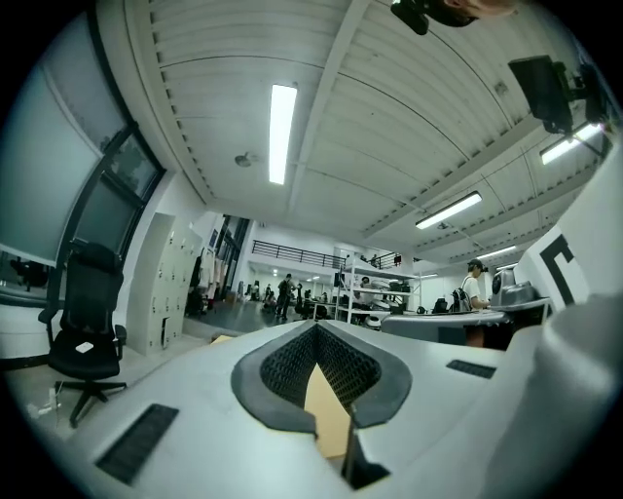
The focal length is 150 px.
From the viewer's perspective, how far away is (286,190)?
2348mm

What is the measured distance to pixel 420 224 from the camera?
6.838 ft

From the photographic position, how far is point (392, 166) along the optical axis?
1565 millimetres

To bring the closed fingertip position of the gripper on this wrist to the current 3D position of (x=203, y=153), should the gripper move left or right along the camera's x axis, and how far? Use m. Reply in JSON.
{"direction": "left", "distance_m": 1.598}

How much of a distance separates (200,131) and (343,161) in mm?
1866

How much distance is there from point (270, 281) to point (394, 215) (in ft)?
15.654

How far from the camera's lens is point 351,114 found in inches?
42.62

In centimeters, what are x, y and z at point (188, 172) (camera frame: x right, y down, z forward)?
(-195.9, -118.5, 172.0)

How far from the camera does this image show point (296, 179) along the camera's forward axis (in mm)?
1890

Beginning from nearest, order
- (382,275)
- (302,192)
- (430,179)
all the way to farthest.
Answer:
(430,179) → (302,192) → (382,275)

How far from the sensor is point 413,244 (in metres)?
3.592

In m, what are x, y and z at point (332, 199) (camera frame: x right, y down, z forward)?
(0.310, -0.848, 2.421)

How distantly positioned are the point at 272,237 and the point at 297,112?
4447 mm

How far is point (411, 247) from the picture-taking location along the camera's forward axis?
3.669 m

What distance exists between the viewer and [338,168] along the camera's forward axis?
177.4 centimetres

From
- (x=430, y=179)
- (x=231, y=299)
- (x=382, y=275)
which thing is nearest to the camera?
(x=430, y=179)

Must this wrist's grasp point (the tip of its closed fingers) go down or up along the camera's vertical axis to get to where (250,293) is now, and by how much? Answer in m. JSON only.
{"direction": "down", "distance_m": 1.651}

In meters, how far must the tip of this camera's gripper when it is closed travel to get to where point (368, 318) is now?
3.006

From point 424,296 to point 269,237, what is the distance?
22.148ft

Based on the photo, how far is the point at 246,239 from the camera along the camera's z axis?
16.599ft

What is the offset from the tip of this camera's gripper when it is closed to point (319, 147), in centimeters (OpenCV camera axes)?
(5.7, -123.3, 140.2)

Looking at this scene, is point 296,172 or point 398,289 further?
point 398,289

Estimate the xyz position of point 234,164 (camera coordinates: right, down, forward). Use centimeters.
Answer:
(-117.6, -124.7, 182.9)

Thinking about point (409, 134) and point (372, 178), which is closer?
point (409, 134)

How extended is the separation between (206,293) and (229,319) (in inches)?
30.36

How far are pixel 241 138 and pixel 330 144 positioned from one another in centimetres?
107.2

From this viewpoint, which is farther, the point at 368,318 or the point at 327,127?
the point at 368,318
